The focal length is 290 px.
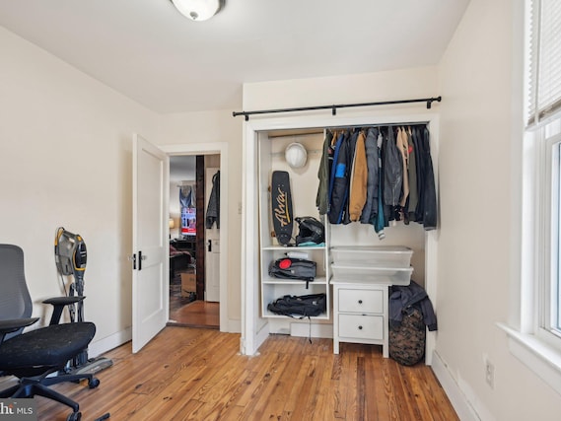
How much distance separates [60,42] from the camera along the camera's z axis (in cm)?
206

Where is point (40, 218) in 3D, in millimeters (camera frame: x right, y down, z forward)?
(-1738, 57, 2125)

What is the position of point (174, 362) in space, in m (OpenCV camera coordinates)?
(-0.89, 1.27, 2.44)

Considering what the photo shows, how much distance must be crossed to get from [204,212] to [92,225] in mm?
1909

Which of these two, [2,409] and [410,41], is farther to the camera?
[410,41]

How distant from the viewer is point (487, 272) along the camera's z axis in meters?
1.41

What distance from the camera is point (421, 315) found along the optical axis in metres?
2.29

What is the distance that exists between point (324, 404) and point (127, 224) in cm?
238

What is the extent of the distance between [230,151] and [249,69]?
3.16ft

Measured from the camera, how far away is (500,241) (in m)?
1.29

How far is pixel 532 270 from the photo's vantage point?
1112 millimetres

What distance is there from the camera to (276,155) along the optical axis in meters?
3.06

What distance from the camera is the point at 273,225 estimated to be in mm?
2866

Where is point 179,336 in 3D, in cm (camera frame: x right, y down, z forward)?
(-104, 130, 300)

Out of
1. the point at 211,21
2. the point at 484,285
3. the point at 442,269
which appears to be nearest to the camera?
the point at 484,285

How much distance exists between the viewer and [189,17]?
1.69 m

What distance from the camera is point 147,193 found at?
2.85 meters

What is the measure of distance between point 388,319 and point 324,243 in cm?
84

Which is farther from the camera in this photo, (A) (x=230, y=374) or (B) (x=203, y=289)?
(B) (x=203, y=289)

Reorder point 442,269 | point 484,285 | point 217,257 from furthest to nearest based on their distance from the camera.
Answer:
1. point 217,257
2. point 442,269
3. point 484,285

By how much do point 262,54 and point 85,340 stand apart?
227cm

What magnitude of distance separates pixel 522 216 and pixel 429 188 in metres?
1.06

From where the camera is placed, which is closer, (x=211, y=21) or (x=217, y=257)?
(x=211, y=21)
